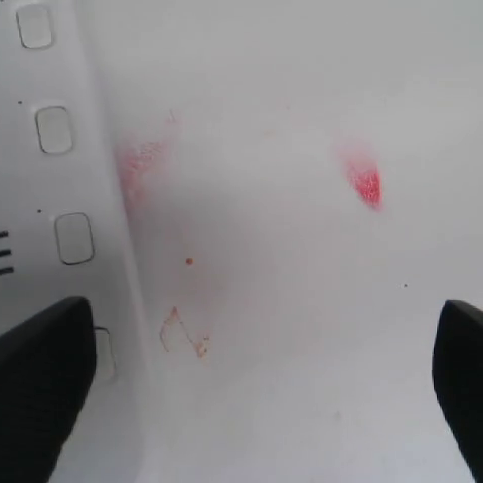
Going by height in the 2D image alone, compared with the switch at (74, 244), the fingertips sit lower.
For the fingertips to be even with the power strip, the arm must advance 68 mm.
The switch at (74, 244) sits 180 mm from the camera.
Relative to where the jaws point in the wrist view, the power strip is 10 mm up.
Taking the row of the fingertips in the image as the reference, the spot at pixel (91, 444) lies below it.
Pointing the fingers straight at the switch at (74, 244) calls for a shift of 67 mm to the left and 3 mm up.
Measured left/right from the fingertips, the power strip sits 82 mm to the left.
